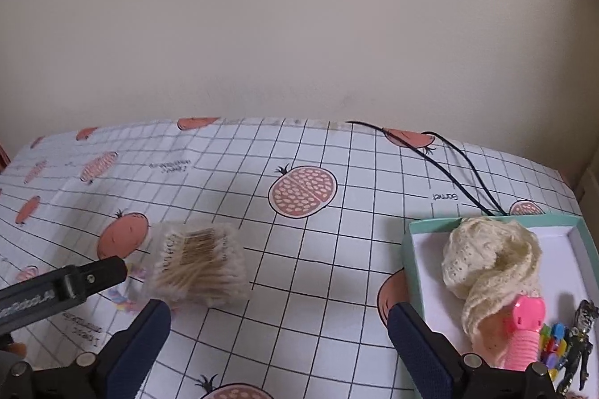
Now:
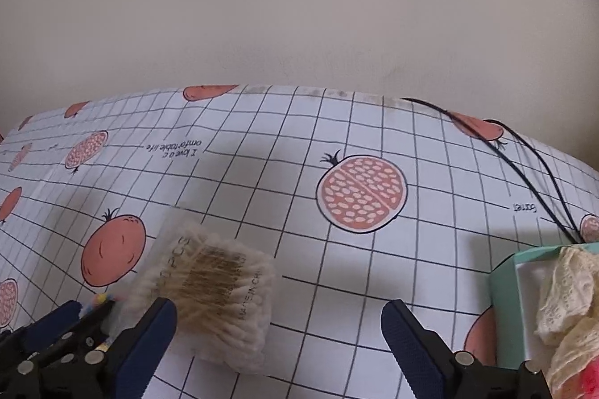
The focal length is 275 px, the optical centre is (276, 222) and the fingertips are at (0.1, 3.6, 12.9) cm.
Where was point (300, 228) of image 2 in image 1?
[255, 216]
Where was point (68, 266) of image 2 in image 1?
[85, 251]
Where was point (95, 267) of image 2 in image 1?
[108, 250]
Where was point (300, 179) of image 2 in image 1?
[258, 184]
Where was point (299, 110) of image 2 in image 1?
[263, 136]
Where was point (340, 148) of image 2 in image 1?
[289, 162]
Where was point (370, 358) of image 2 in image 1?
[299, 300]
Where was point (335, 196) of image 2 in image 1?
[282, 195]
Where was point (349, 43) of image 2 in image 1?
[304, 80]
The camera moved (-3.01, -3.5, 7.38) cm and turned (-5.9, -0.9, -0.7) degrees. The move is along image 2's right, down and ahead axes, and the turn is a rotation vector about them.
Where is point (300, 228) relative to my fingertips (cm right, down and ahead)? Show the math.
Same point in image 1: (255, 216)
Lens distortion: small
With the camera's turn undone = (255, 216) rotated by (5.9, 0.9, 0.7) degrees = (259, 187)
Disparity in x = 259 - 300 = -41 px
Pixels from centre = 259 - 276 = -17 px
Depth = (focal length * move right - pixels from centre * move ahead) / disparity = (275 * (-3.01) - (-17) * 7.38) / (-41) = (-827.75 - (-125.46)) / (-41) = -702.29 / (-41) = 17.1 cm
Right of the camera = (x - centre x) * depth / focal length = (300 - 276) * 17.1 / 275 = 1.5 cm
Down from the camera = (y - centre y) * depth / focal length = (228 - 222) * 17.1 / 275 = 0.4 cm
Offset = (right, down, depth) - fingertips = (1.5, 0.4, 17.1) - (0.1, 3.6, 12.9) = (1.4, -3.2, 4.2) cm
Between the fingers? no
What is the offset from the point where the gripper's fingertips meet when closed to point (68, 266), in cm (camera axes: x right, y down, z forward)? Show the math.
Same point in image 1: (85, 251)
Lens distortion: too large to triangulate
Depth by eye: about 18.6 cm
Right of the camera: about -18.1 cm
Down from the camera: about 3.8 cm
Offset = (right, down, depth) - fingertips = (-18.1, 3.8, 18.6) - (0.1, 3.6, 12.9) = (-18.2, 0.2, 5.7) cm
Between the fingers? no
